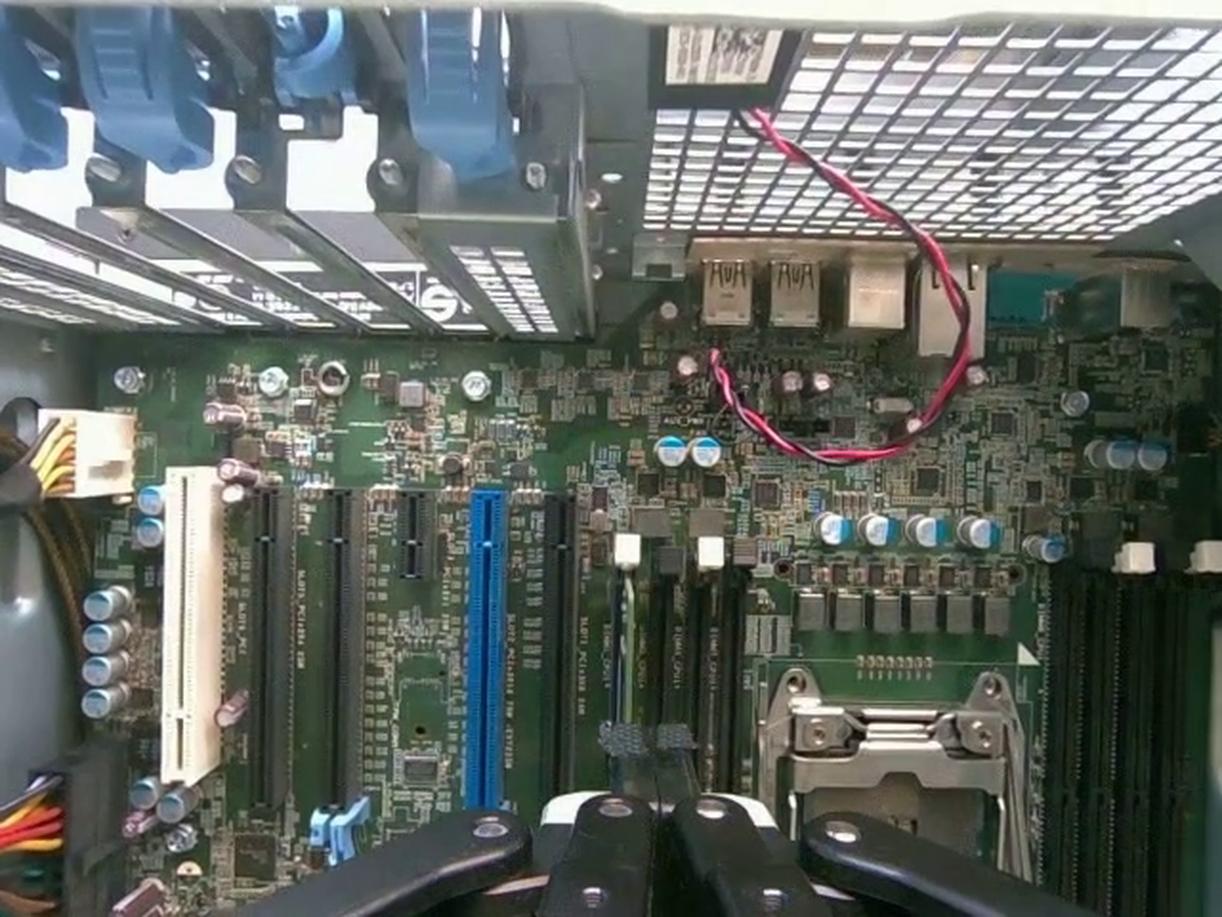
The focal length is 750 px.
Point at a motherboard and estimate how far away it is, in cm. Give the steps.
Pixel: (499, 554)
Endpoints: (132, 615), (1055, 577)
Size in the image = sqrt((1055 - 132)^2 + (615 - 577)^2) = 924 px
Actual size ≈ 26.8 cm
Depth = focal length * actual size / size in the image = 750 * 26.8 / 924 = 21.8 cm
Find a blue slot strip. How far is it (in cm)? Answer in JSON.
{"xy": [485, 606], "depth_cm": 21.0}
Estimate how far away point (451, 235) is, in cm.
11.5
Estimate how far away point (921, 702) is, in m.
0.22
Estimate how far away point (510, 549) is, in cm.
21.7
